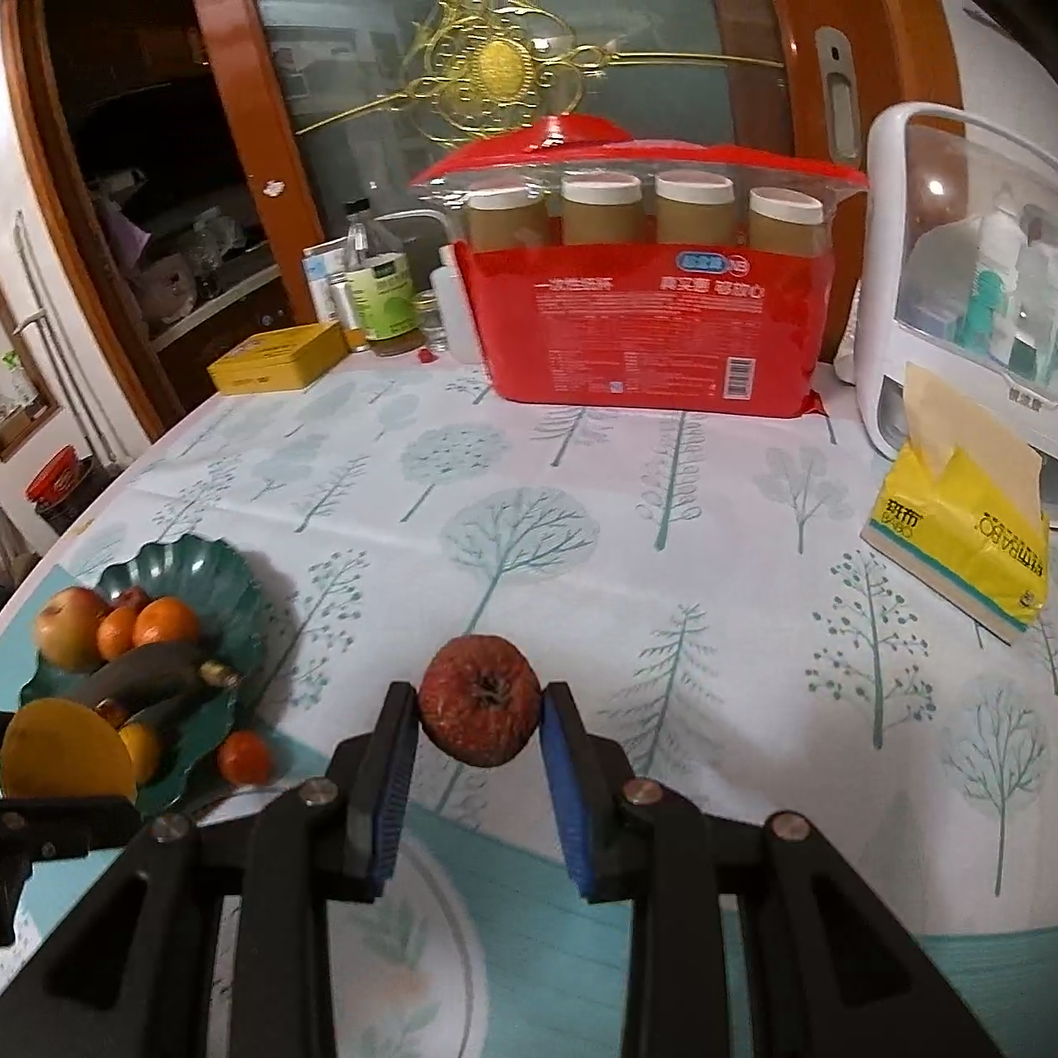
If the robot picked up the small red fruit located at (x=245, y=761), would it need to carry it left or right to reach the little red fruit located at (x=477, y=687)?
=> right
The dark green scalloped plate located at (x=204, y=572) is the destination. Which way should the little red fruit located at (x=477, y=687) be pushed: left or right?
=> left
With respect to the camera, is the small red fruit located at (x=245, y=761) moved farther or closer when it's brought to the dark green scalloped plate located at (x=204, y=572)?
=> farther
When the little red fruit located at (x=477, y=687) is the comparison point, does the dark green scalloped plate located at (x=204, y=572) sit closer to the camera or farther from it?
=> farther
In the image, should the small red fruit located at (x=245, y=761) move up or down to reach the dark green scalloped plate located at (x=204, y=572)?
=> up
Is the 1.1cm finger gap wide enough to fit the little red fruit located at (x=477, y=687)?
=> no
